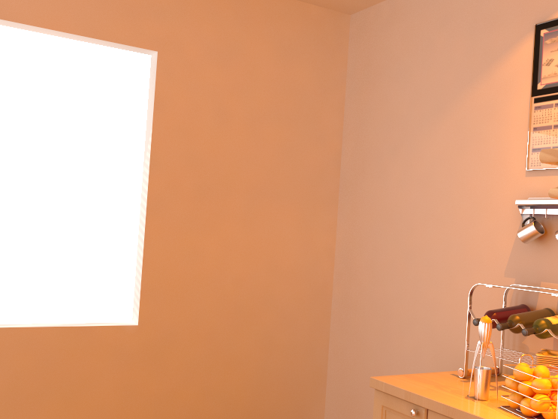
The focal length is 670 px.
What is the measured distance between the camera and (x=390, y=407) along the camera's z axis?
7.95ft

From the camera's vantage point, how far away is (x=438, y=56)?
10.6ft

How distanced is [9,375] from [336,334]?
172cm

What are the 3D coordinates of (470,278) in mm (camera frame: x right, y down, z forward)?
(851, 305, 2926)

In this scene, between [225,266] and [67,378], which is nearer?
[67,378]

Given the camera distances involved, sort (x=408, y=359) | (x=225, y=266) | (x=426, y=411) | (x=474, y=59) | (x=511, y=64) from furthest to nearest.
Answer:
1. (x=225, y=266)
2. (x=408, y=359)
3. (x=474, y=59)
4. (x=511, y=64)
5. (x=426, y=411)

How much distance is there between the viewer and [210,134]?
3482 millimetres

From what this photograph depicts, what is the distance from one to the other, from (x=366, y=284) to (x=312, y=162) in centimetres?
76

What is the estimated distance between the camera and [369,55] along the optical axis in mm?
3721

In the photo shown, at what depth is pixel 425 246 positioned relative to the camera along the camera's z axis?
320 cm

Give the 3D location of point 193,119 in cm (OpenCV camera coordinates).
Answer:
(-44, -46, 344)

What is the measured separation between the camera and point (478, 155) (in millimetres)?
2943

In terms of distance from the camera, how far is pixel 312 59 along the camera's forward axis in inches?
149

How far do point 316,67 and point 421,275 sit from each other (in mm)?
1359

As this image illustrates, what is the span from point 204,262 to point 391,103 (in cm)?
129

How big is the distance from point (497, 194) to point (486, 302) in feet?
1.54

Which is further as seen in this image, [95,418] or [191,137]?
[191,137]

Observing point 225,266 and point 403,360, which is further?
point 225,266

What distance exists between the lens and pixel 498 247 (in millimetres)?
2801

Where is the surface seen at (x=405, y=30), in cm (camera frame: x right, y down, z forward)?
(66, -93, 346)

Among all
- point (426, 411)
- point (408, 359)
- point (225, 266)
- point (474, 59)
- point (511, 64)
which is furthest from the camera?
point (225, 266)

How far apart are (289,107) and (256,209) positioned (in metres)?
0.60

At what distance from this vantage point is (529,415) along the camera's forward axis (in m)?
2.03
